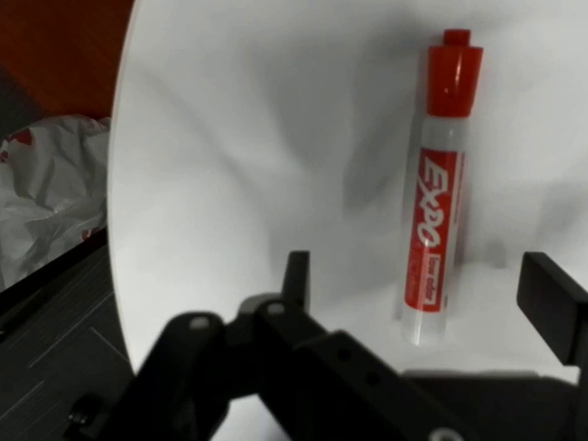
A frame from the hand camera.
* **true distance the spot at (82, 214) to the spot at (114, 248) (cm):** 74.7
* **greater camera distance (the spot at (187, 285), the spot at (307, 66)):** spot at (187, 285)
* **the spot at (334, 226) / the spot at (307, 66) distance (cm):** 6.3
* **the spot at (82, 214) depth value (cm):** 87.5
* **the spot at (334, 226)-the spot at (242, 424) closer to camera:** spot at (334, 226)
* **the spot at (114, 248) depth beyond the spot at (154, 63) (cm):** 3.0
